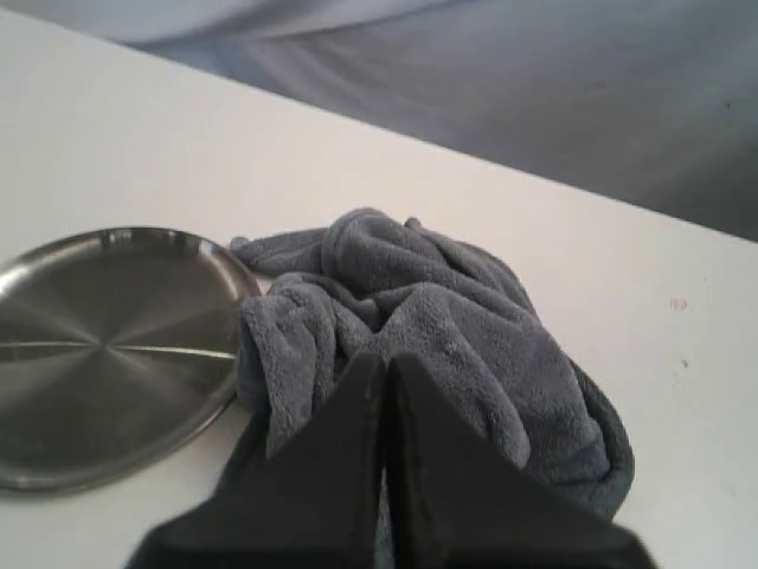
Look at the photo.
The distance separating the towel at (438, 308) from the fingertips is 0.292 m.
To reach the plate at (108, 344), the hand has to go left.
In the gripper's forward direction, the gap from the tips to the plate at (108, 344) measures 0.338 m.
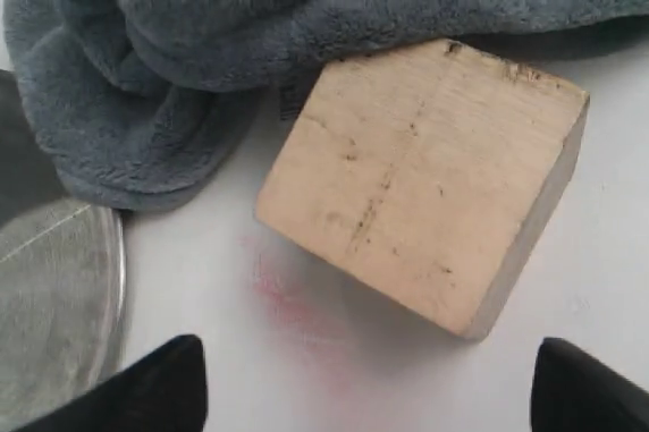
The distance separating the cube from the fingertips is 0.072 m.
